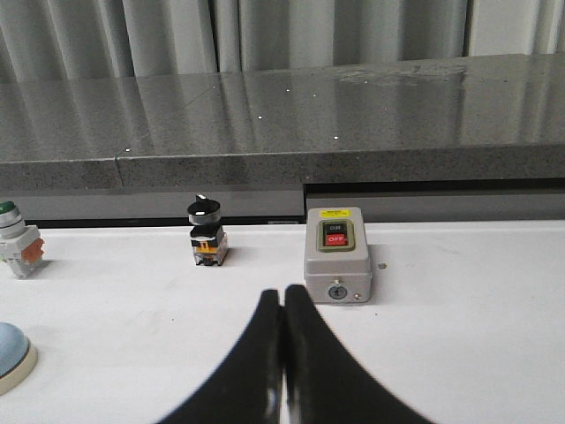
**Tell me how far into the scene the grey control box sits, measured from the camera. In cm, please. Roughly is fine. Use a full sentence.**
The distance between the lens and the grey control box is 38 centimeters.

**Before I do anything, I need to know how wide the grey control box is. In cm, please. Roughly is fine. Use a full sentence.**
The grey control box has a width of 6 centimeters.

